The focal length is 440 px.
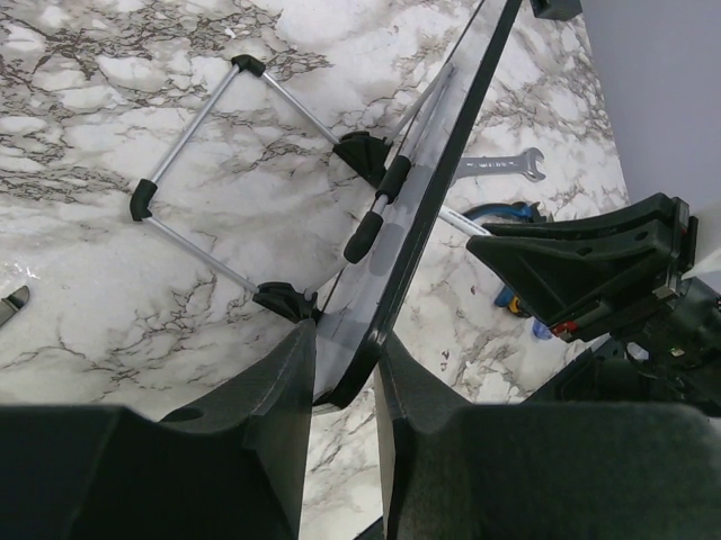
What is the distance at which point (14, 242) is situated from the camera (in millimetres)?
235

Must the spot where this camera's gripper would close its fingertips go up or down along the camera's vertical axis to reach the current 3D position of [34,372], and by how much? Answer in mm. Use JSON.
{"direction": "down", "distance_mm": 33}

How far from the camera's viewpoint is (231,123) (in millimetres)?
319

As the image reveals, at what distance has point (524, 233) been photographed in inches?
12.29

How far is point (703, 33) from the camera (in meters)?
0.63

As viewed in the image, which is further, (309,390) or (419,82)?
(419,82)

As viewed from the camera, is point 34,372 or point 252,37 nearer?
point 34,372

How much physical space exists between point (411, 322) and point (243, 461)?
34.7 centimetres

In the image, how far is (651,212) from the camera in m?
0.26

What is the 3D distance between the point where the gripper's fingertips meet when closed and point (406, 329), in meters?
0.25

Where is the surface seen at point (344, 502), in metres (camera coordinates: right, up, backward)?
(-0.015, -0.175, -0.338)

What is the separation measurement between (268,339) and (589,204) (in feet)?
1.76

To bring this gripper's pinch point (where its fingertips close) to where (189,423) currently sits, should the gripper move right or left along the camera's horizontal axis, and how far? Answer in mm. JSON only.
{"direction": "left", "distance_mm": 20}

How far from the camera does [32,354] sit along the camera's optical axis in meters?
0.23

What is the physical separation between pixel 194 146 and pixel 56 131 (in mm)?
78

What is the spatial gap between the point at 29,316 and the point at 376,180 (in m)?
0.26

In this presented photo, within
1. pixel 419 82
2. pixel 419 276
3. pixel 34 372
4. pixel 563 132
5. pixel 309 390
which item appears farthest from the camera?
pixel 563 132

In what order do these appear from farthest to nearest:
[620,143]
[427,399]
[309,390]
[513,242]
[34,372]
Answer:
1. [620,143]
2. [513,242]
3. [34,372]
4. [309,390]
5. [427,399]

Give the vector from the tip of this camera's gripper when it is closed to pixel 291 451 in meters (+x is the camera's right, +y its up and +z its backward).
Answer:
(-0.010, -0.021, 0.050)

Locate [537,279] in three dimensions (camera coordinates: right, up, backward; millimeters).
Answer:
(119, -3, -303)

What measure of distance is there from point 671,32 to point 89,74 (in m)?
0.78

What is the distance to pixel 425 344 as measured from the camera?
40.9 cm

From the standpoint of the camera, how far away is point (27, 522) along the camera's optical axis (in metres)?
0.03

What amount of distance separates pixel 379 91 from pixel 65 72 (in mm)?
251

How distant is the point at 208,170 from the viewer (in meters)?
0.30

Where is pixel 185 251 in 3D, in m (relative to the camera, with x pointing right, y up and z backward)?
(-0.118, 0.016, -0.289)

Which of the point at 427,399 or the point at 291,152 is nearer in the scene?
the point at 427,399
